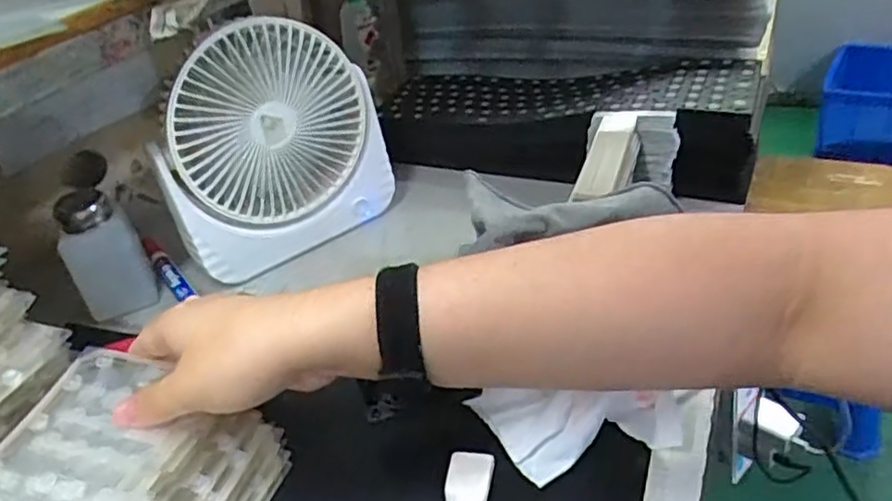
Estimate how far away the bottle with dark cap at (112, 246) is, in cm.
56.1
